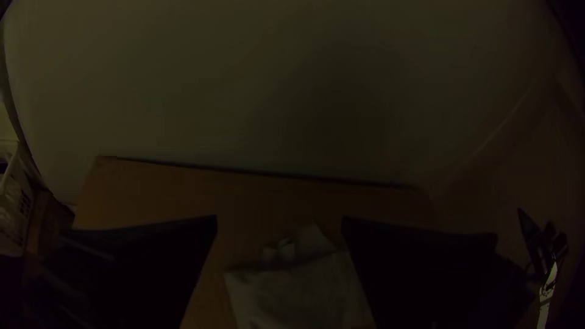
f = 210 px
dist the t-shirt seen at <299, 289> to the point at <220, 219>:
8.9 in
camera range to the point at <263, 119>:
17.3 in
the point at <185, 96> camera distance:
13.9 in
distance camera to the t-shirt seen at <299, 289>:
15.0 in
